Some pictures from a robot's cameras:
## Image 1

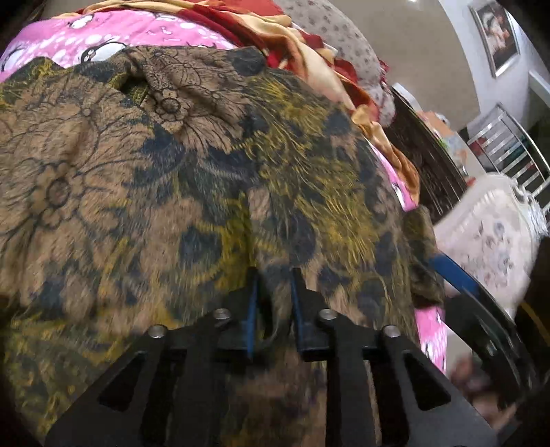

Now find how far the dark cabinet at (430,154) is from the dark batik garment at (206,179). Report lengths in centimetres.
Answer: 125.8 centimeters
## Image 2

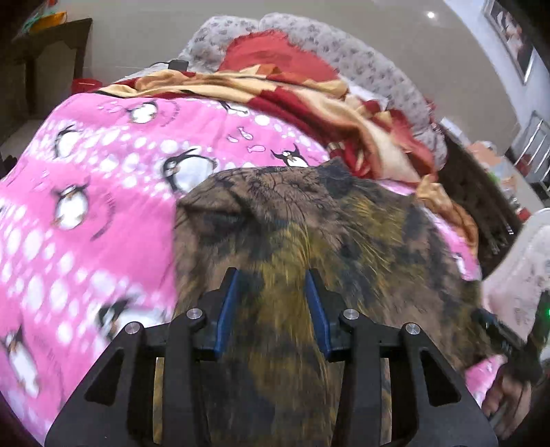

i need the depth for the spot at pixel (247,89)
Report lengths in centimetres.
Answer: 24.5 centimeters
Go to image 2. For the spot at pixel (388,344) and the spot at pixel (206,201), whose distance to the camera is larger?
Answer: the spot at pixel (206,201)
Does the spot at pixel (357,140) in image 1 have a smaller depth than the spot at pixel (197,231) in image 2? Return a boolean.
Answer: false
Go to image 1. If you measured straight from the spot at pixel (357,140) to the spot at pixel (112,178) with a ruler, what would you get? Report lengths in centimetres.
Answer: 26.5 centimeters
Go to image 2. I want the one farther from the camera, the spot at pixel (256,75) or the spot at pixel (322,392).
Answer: the spot at pixel (256,75)
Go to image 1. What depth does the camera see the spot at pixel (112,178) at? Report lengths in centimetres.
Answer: 8.7 centimeters
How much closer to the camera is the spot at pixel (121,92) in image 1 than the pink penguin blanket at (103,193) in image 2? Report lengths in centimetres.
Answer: 4.2 centimeters
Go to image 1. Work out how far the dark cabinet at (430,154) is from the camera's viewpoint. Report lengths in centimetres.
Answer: 89.9 centimeters
